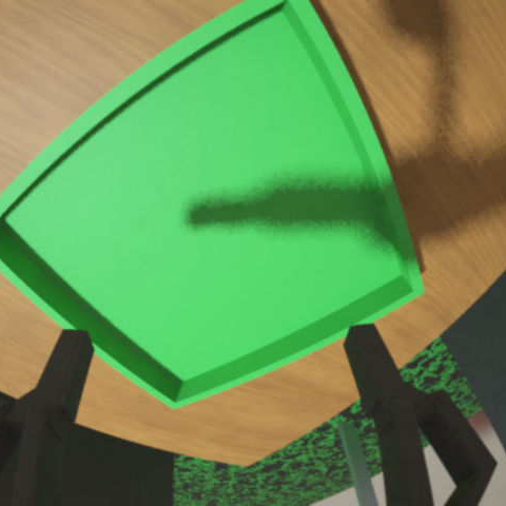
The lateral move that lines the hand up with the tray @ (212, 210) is 0.1 in left.
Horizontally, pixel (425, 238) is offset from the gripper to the right.
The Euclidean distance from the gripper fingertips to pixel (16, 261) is 5.5 in.
